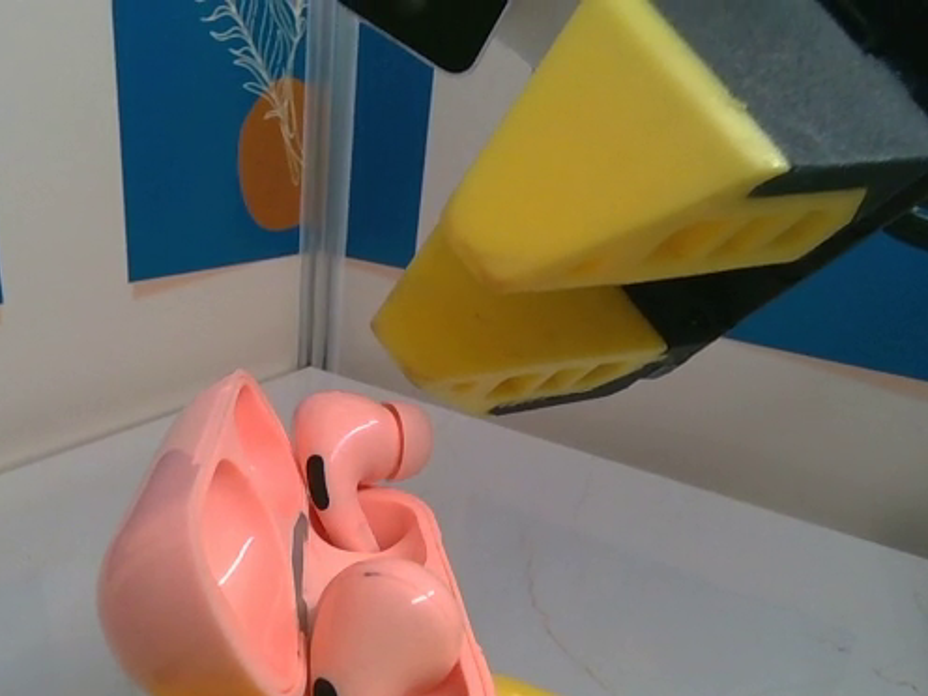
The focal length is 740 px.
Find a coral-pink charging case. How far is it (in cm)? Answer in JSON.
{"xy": [197, 579], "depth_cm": 6.5}
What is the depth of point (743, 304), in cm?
15.8
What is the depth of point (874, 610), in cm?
51.4
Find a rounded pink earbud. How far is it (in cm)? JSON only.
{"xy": [388, 627], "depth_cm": 7.4}
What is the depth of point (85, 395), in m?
0.694
